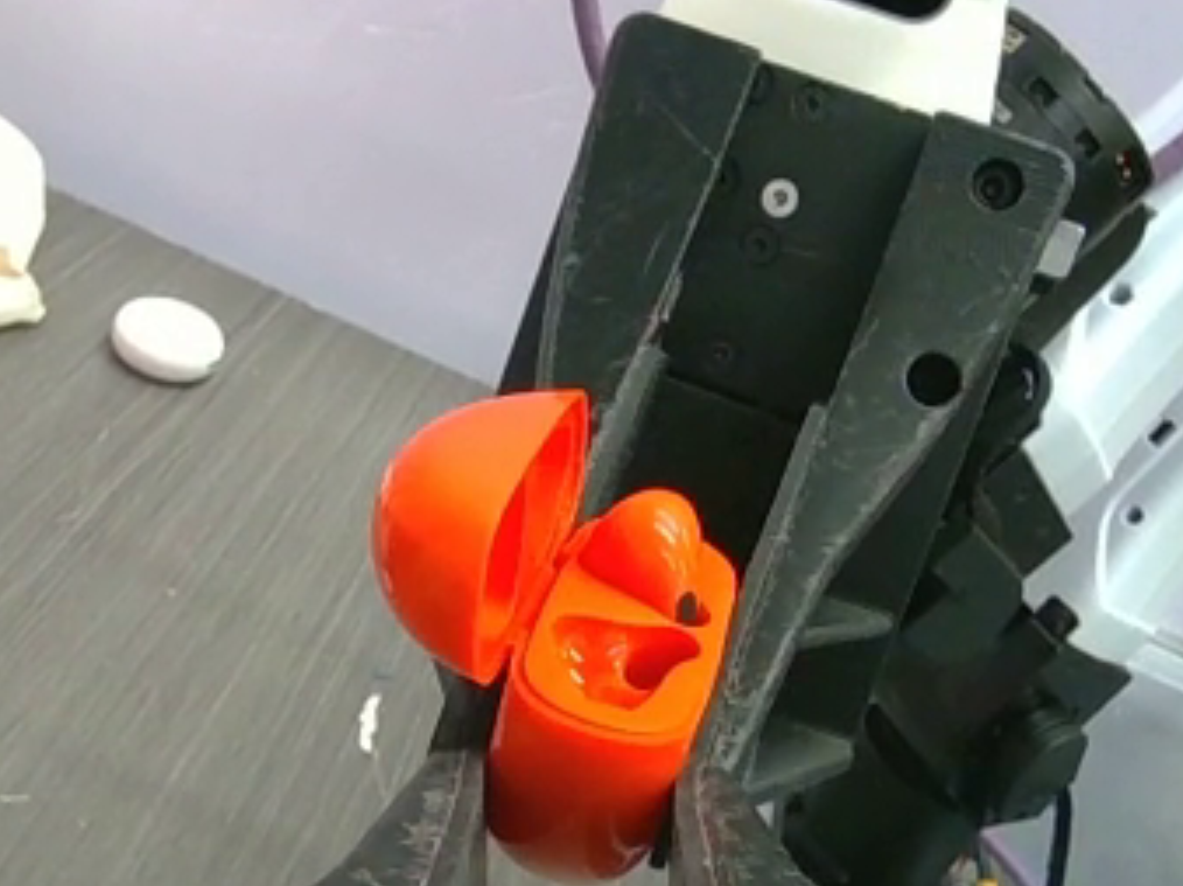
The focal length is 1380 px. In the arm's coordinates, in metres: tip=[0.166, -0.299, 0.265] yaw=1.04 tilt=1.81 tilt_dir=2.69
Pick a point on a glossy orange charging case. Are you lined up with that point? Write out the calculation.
Glossy orange charging case: at (603, 618)
Where the gripper would land if lowered straight down: (564, 787)
Offset right in the picture ≈ -0.001 m
Offset up in the picture ≈ 0.008 m
Picture right, in the arm's axes = (cos(yaw), sin(yaw)) = (cos(1.04), sin(1.04)) = (0.506, 0.862)
Picture up, in the arm's axes = (-sin(yaw), cos(yaw)) = (-0.862, 0.506)
Move = offset right × picture right + offset up × picture up = -0.001 × (0.506, 0.862) + 0.008 × (-0.862, 0.506) = (-0.007, 0.003) m
Target = tip + move = (0.166, -0.299) + (-0.007, 0.003) = (0.159, -0.296) m
Length of the move = √((-0.007)² + 0.003²) = 0.008 m
Lined up (within 0.02 m)? 0.008 < 0.02, so yes
